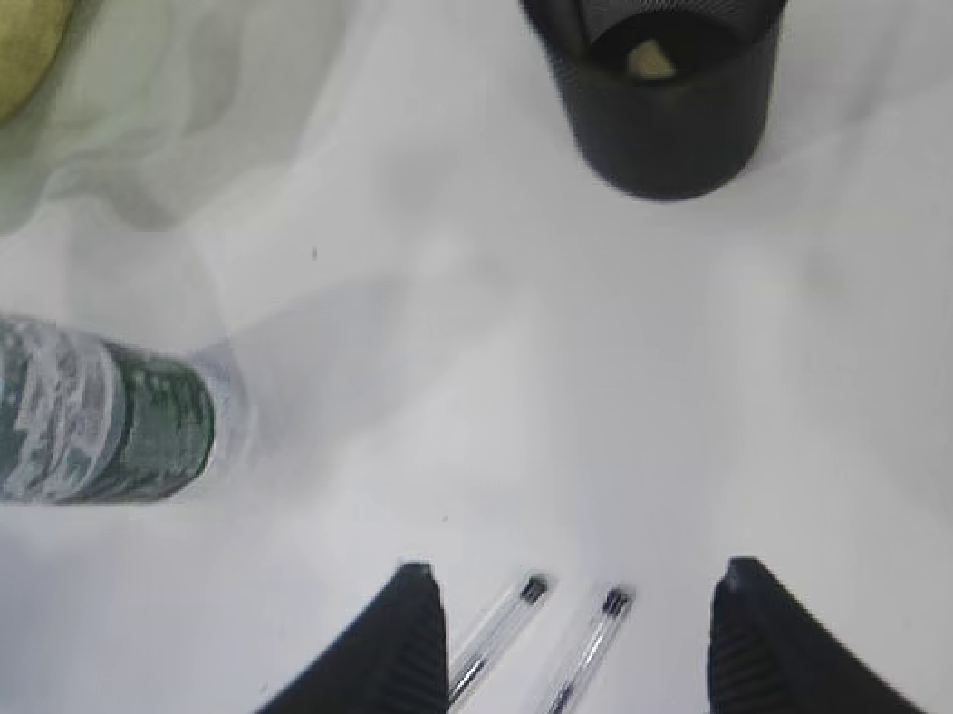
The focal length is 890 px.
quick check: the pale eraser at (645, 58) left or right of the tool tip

right

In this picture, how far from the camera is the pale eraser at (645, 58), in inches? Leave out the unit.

14.0

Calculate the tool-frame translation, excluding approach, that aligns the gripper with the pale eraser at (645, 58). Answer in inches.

right: 1.4, up: 2.0

